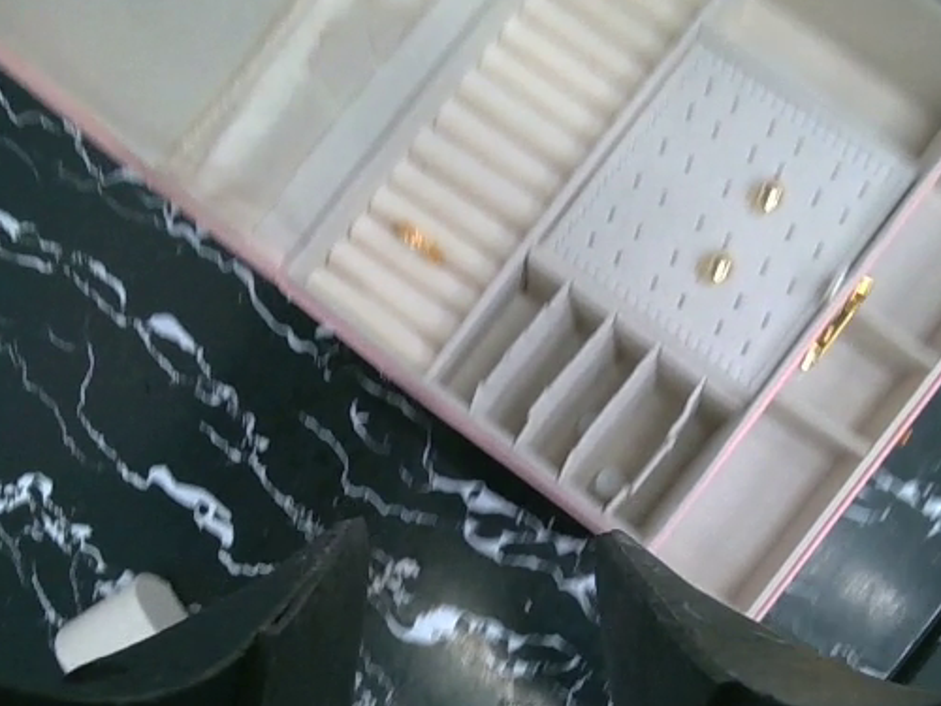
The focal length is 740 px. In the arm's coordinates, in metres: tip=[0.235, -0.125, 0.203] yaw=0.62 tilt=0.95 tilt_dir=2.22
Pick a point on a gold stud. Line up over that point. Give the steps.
Gold stud: at (409, 234)
Spot straight below the gripper: (507, 528)
Offset right in the picture ≈ -0.037 m
Offset up in the picture ≈ 0.114 m
Picture right, in the arm's axes = (cos(yaw), sin(yaw)) = (cos(0.62), sin(0.62)) = (0.814, 0.581)
Picture up, in the arm's axes = (-sin(yaw), cos(yaw)) = (-0.581, 0.814)
Move = offset right × picture right + offset up × picture up = -0.037 × (0.814, 0.581) + 0.114 × (-0.581, 0.814) = (-0.096, 0.071) m
New position = tip + move = (0.235, -0.125) + (-0.096, 0.071) = (0.139, -0.054) m
Distance to move = √((-0.096)² + 0.071²) = 0.119 m
Lined up to begin with (within 0.02 m)? 0.119 ≥ 0.02, so no
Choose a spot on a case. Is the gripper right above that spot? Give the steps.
Case: at (676, 243)
Spot straight below the gripper: (507, 528)
Offset right in the picture ≈ 0.063 m
Offset up in the picture ≈ 0.106 m
Picture right, in the arm's axes = (cos(yaw), sin(yaw)) = (cos(0.62), sin(0.62)) = (0.814, 0.581)
Picture up, in the arm's axes = (-sin(yaw), cos(yaw)) = (-0.581, 0.814)
Move = offset right × picture right + offset up × picture up = 0.063 × (0.814, 0.581) + 0.106 × (-0.581, 0.814) = (-0.010, 0.123) m
New position = tip + move = (0.235, -0.125) + (-0.010, 0.123) = (0.225, -0.002) m
Distance to move = √((-0.010)² + 0.123²) = 0.123 m
Lined up (within 0.02 m)? 0.123 ≥ 0.02, so no
